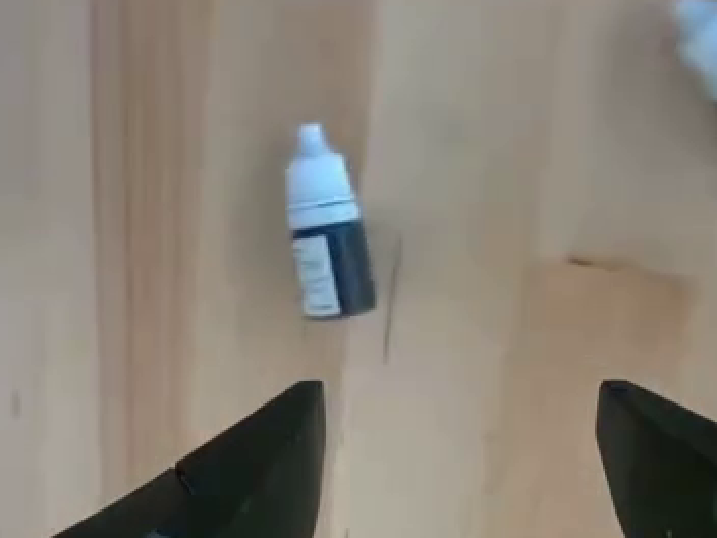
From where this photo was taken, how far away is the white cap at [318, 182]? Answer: It's 6.6 in away.
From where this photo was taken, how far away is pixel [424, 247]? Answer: It's 7.0 in away.
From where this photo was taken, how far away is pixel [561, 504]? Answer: It's 7.1 in away.
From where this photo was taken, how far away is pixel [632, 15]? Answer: It's 6.3 in away.
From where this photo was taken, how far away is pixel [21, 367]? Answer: It's 8.1 in away.
